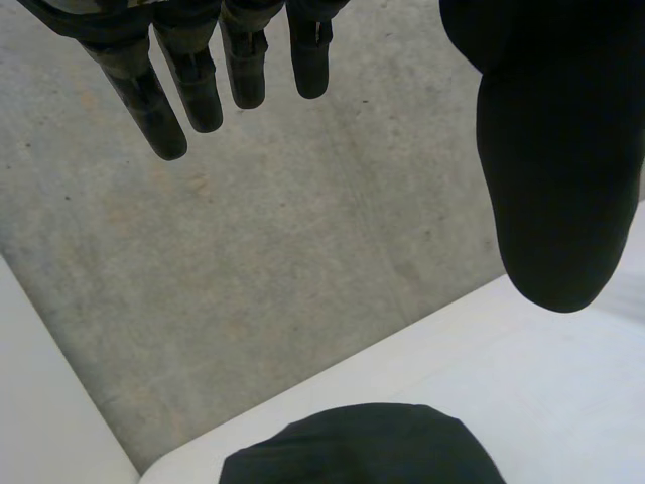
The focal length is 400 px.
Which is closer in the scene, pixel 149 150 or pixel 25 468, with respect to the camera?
pixel 25 468

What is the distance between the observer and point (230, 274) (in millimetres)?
691

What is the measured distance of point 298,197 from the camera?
701 millimetres

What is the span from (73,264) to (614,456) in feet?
2.443

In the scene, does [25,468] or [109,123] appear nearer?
[25,468]

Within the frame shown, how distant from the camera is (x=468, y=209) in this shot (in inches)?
30.64

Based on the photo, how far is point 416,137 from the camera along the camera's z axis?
28.99 inches

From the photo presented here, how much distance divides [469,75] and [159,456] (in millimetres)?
902

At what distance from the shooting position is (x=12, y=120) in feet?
1.927

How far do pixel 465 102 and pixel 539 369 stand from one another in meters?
0.495

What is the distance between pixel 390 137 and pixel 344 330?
0.369m

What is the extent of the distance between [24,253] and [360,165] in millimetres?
567

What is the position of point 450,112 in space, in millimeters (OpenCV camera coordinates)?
(241, -251, 745)

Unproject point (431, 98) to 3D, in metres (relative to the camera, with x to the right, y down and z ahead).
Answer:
(0.202, -0.274, 0.733)

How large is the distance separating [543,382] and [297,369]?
413mm

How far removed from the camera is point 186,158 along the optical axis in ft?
2.135

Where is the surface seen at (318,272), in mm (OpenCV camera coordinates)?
(-8, 50, 727)

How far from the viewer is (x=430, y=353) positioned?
65.9cm

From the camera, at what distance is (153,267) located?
0.660 meters

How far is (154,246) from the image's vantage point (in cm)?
65.6

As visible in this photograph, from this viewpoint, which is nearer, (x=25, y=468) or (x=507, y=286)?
(x=25, y=468)
